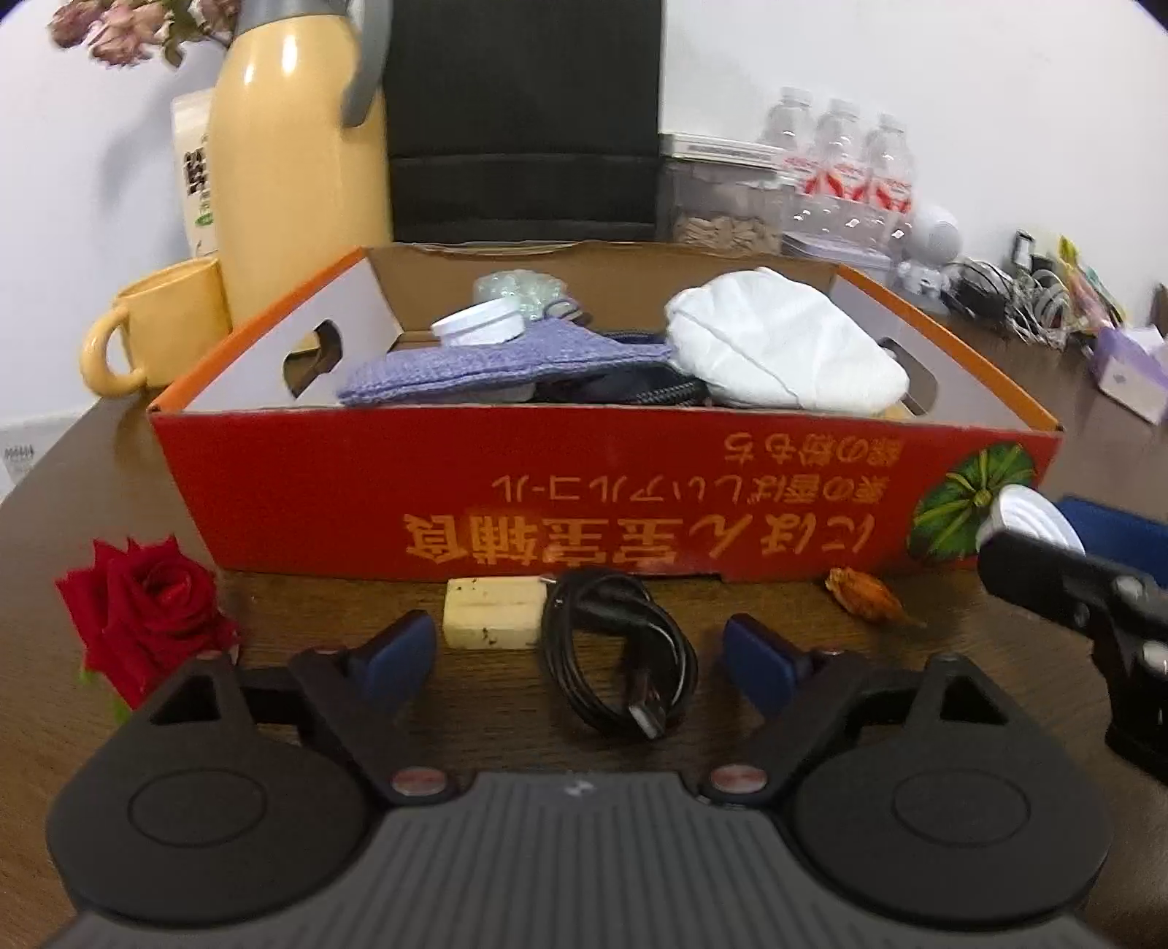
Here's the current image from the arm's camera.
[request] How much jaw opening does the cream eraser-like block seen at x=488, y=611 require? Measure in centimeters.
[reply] That'd be about 2.9 cm.
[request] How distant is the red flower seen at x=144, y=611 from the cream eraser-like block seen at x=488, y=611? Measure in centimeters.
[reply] Looks like 10.3 cm.
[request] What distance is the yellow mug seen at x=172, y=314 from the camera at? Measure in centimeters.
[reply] Around 29.4 cm.
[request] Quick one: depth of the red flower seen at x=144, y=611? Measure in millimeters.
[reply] I'd estimate 111 mm.
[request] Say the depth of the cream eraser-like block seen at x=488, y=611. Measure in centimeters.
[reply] 15.7 cm or so.
